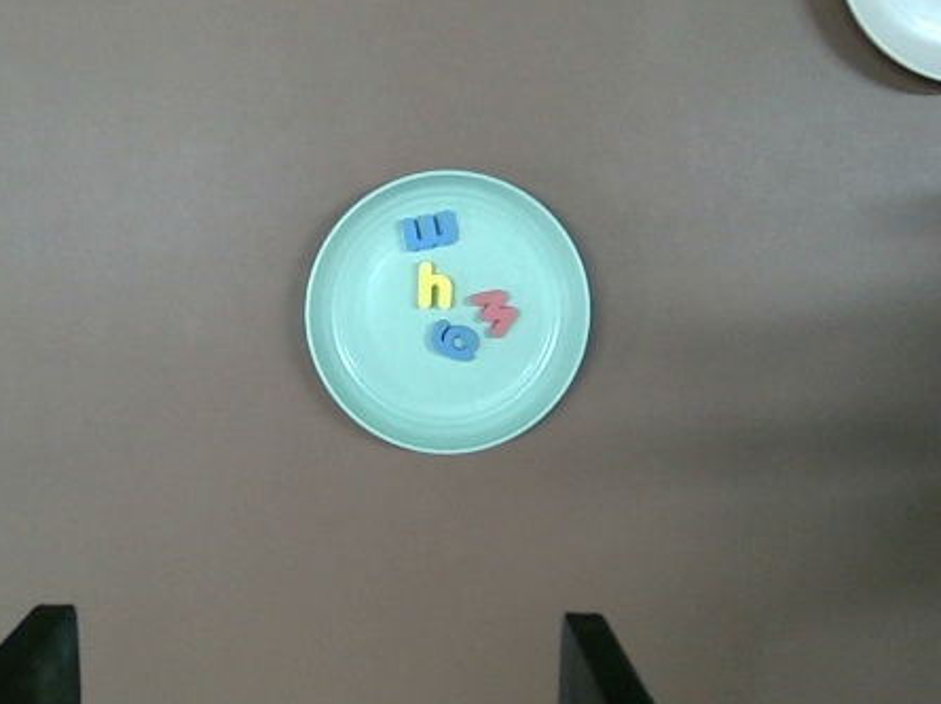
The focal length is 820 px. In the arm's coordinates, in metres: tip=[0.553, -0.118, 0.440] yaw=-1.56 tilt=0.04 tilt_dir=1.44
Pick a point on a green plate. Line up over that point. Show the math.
Green plate: at (396, 371)
Where the gripper would land: (381, 378)
Gap right in the image ≈ 0.010 m
Gap up in the image ≈ 0.005 m
Image right, in the arm's axes = (cos(yaw), sin(yaw)) = (cos(-1.56), sin(-1.56)) = (0.011, -1.000)
Image up, in the arm's axes = (-sin(yaw), cos(yaw)) = (1.000, 0.011)
Move = gap right × image right + gap up × image up = 0.010 × (0.011, -1.000) + 0.005 × (1.000, 0.011) = (0.005, -0.010) m
New position = tip + move = (0.553, -0.118) + (0.005, -0.010) = (0.558, -0.128) m
Length of the move = √(0.005² + (-0.010)²) = 0.011 m
Lined up before moving (within 0.02 m)? 0.011 < 0.02, so yes
